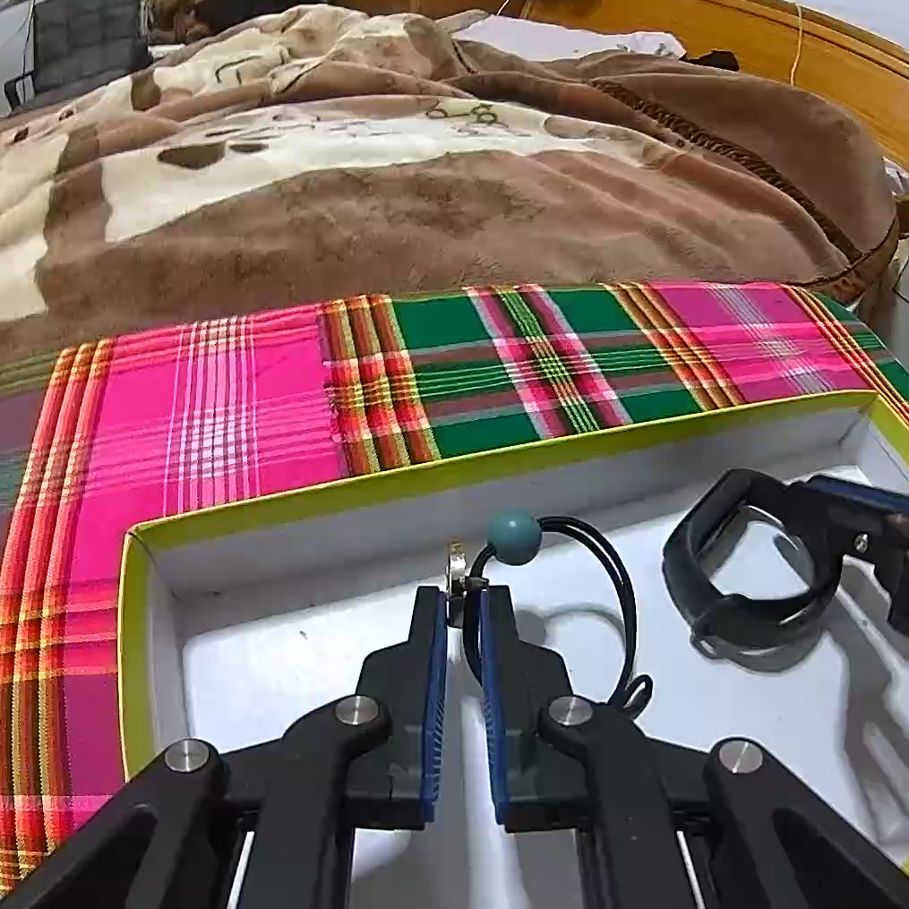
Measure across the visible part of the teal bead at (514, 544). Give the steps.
Physical size ≈ 1.3 cm
Edges: (514, 510), (514, 565)
Size in pixels = 565 - 510 = 55 px
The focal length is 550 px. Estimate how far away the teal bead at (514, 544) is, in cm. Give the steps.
Depth = focal length · physical size / size in pixels = 550 · 1.3 / 55 = 13.0 cm
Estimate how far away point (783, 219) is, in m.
0.553
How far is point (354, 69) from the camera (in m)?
0.716
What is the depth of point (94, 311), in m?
0.318
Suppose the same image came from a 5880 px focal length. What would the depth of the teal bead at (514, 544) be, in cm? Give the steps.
Depth = focal length · physical size / size in pixels = 5880 · 1.3 / 55 = 139.0 cm
